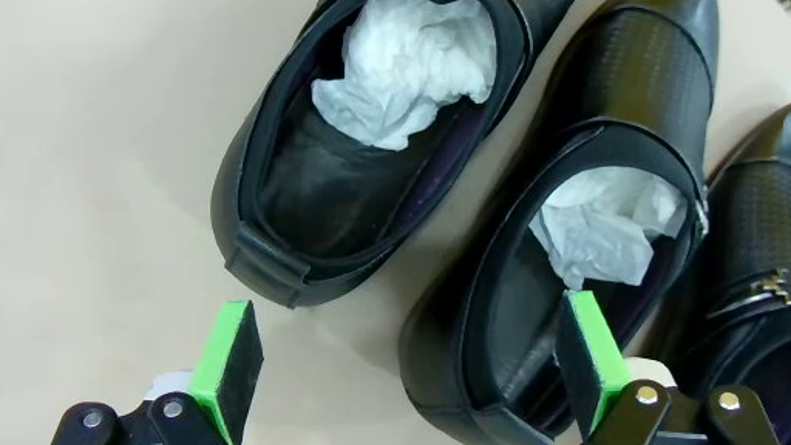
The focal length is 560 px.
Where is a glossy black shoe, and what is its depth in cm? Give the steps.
Position in the image: (312, 206)
Opposite edges: (317, 8), (493, 126)
Span in the image = √((493 − 317)² + (126 − 8)²) = 212 px
True span ≈ 7.6 cm
Distance = focal length × true span / span in the image = 560 × 7.6 / 212 = 20.1 cm
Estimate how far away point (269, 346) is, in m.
0.24
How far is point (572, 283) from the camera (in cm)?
22.8
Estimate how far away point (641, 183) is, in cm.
19.5
